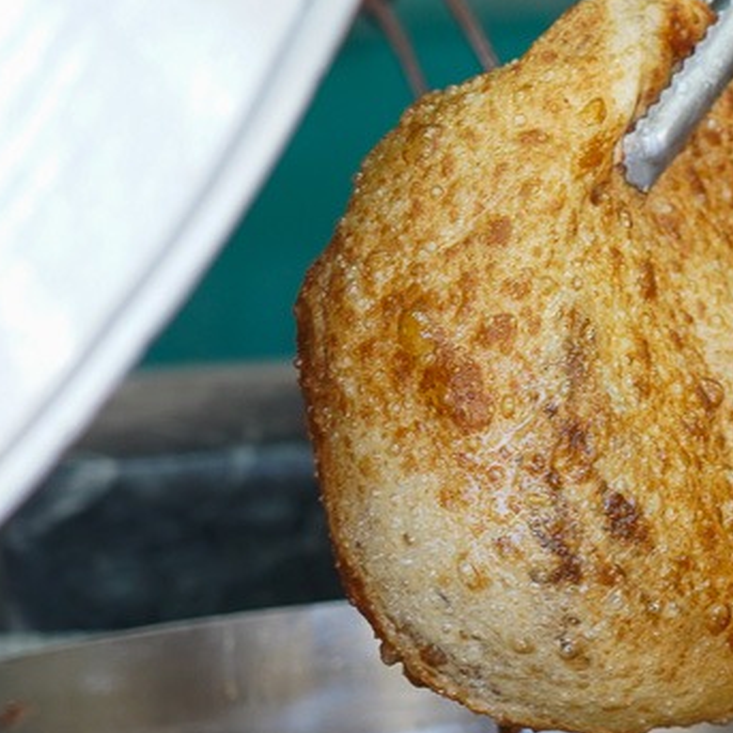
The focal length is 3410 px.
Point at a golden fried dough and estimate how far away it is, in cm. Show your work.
Position in the image: (595, 394)
Endpoints: (537, 45), (652, 727)
Apparent size = √((652 − 537)² + (727 − 45)²) = 692 px
Physical size ≈ 14.0 cm
Depth = focal length × physical size / apparent size = 3410 × 14.0 / 692 = 69.0 cm
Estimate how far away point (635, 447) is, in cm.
68.4
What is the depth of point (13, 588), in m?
0.961
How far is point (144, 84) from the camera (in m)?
0.546
